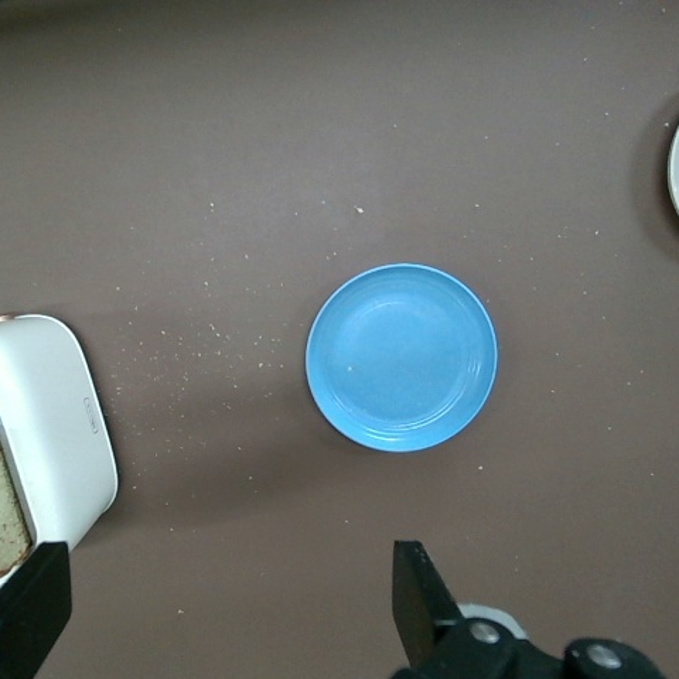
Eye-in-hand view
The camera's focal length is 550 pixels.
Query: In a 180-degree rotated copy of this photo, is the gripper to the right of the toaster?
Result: No.
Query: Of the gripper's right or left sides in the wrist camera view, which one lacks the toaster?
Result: Right.
